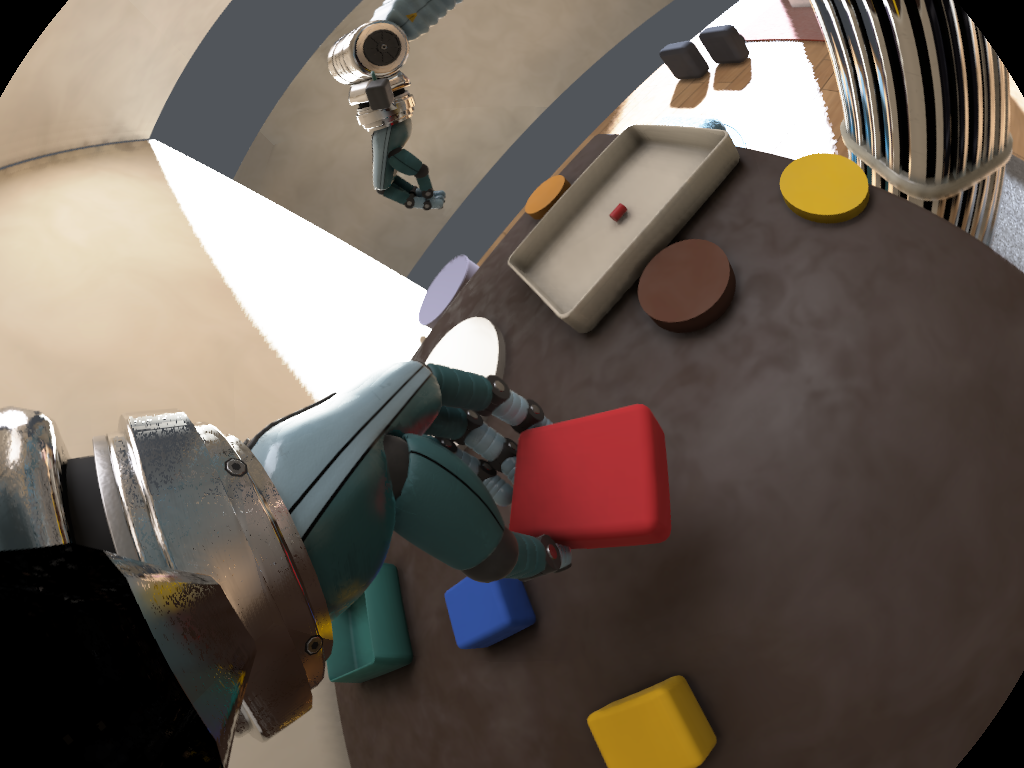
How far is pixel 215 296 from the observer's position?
32.22 inches

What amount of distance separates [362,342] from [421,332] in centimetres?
51.2

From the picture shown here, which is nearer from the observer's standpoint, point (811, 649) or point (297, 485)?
point (297, 485)

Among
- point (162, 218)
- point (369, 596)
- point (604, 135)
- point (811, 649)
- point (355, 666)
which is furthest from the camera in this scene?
point (162, 218)

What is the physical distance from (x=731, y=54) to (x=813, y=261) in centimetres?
266.9

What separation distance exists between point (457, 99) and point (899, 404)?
15.068ft

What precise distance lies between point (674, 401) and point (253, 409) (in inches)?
34.21

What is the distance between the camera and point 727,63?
4.554ft

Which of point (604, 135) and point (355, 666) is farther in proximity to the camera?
point (604, 135)

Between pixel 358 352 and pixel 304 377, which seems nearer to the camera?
pixel 304 377

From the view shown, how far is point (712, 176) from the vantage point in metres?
0.216

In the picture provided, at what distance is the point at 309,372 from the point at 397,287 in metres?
1.257

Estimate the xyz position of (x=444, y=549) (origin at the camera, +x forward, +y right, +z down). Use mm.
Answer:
(80, -17, 41)

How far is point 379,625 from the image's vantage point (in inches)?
10.69

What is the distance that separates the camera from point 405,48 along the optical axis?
225mm

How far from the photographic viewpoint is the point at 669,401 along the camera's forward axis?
202 mm

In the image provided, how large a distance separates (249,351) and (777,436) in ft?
3.602

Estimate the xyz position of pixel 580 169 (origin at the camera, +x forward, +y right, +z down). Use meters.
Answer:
(0.402, 0.090, -0.283)

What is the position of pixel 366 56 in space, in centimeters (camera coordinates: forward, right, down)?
(20.6, -13.4, -30.2)

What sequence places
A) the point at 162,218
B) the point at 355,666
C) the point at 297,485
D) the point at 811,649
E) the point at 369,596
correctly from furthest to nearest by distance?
1. the point at 162,218
2. the point at 355,666
3. the point at 369,596
4. the point at 811,649
5. the point at 297,485

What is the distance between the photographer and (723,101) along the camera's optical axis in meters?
1.329

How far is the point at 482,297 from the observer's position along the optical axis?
0.446 meters

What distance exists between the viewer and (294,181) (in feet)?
10.235
